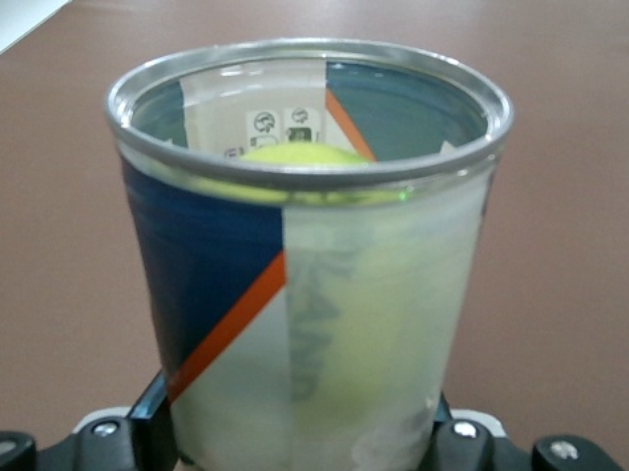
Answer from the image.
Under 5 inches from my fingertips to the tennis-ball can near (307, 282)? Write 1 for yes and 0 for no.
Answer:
1
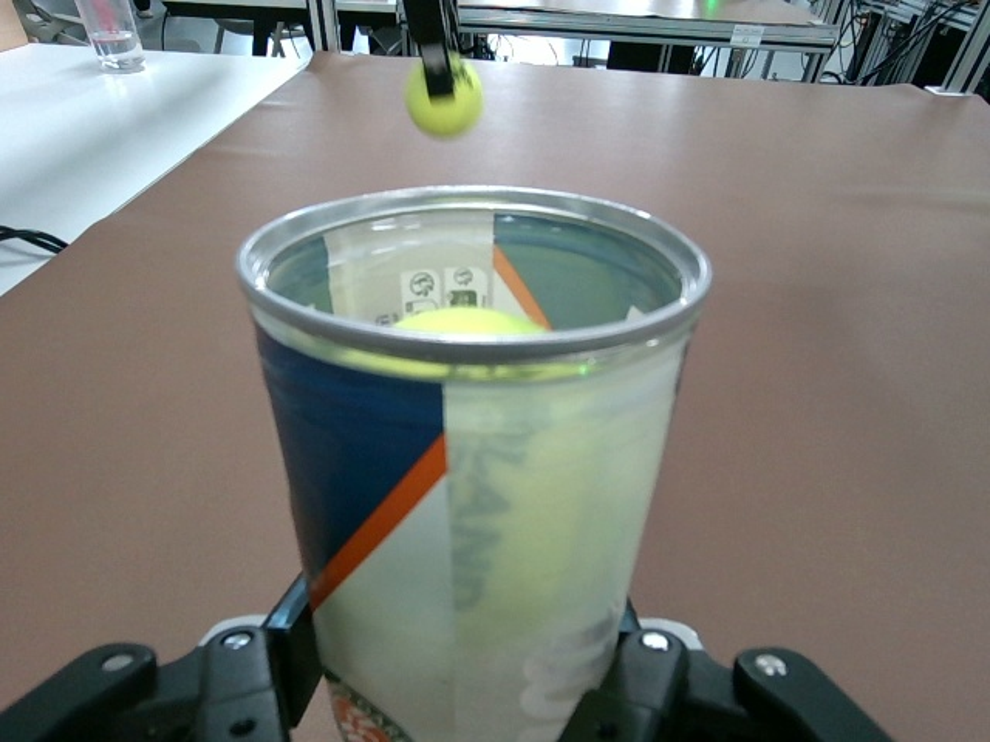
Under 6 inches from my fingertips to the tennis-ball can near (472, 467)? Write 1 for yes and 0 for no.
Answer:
1
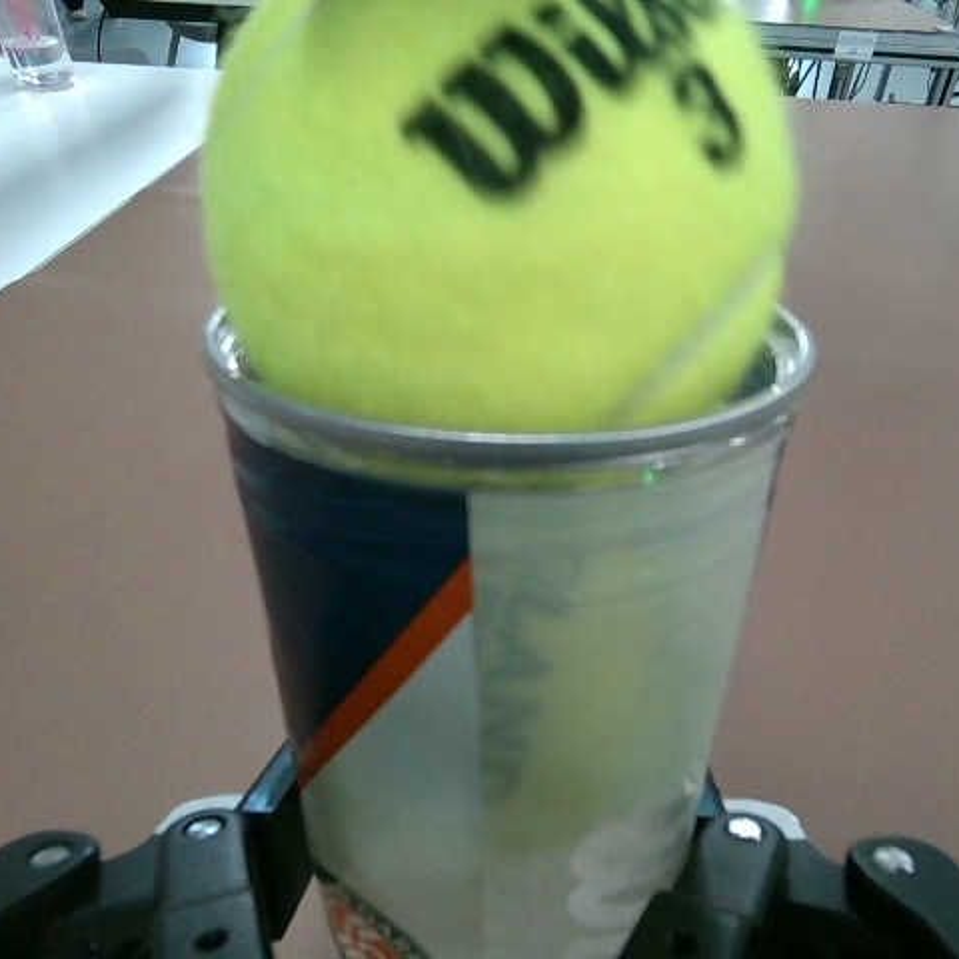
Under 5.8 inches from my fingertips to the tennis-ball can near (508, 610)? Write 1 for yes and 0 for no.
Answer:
1
